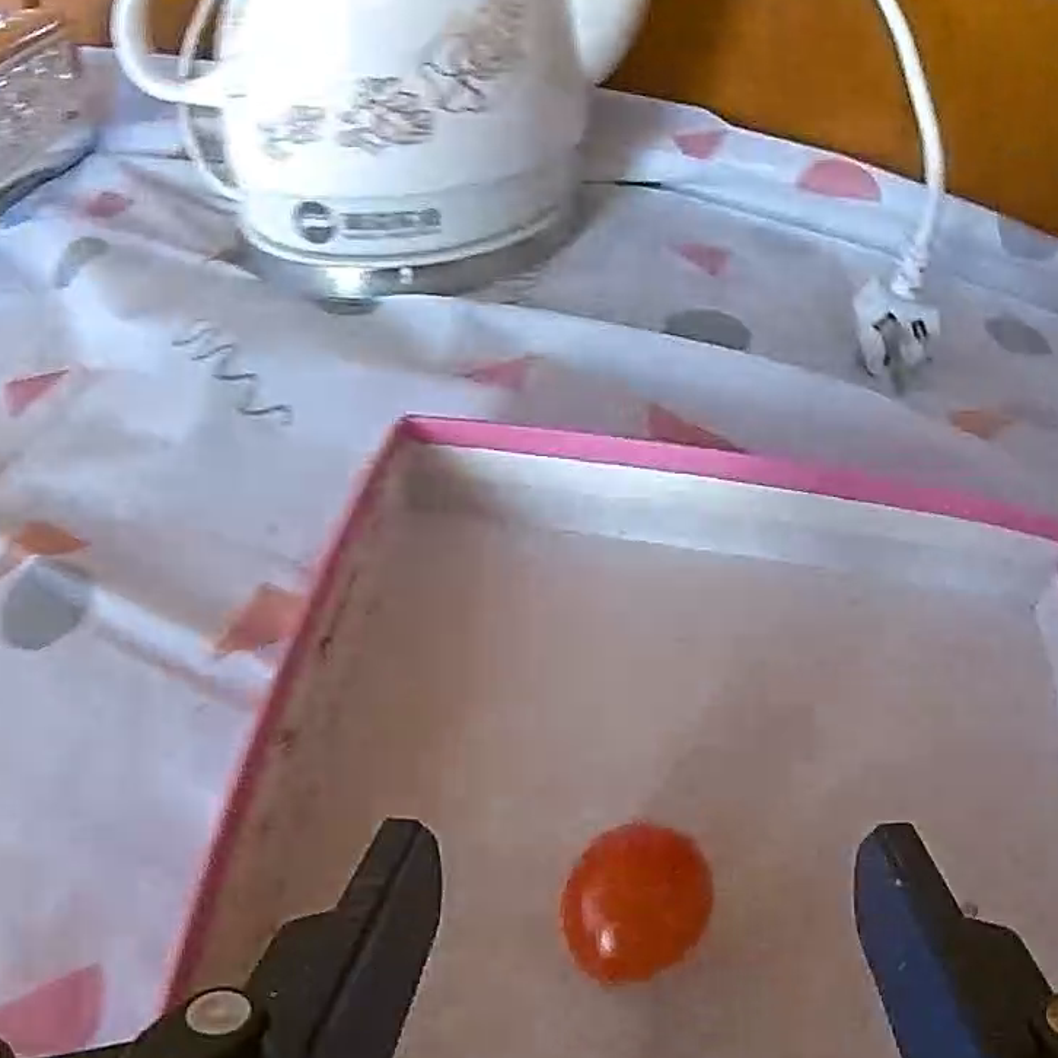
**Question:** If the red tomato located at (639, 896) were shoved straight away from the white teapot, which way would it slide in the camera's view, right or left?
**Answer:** right

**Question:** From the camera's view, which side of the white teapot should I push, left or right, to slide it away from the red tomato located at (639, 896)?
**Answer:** right

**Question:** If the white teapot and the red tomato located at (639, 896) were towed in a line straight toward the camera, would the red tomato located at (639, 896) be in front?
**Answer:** yes

